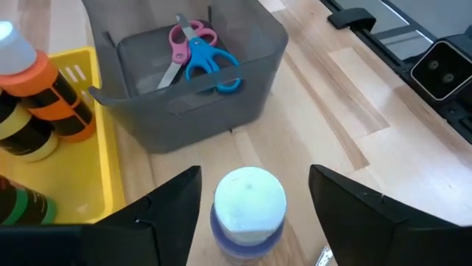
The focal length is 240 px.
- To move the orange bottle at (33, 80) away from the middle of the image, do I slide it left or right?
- Left
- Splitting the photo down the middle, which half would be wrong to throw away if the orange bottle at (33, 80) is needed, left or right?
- Left
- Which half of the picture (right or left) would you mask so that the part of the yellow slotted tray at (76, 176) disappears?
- Left
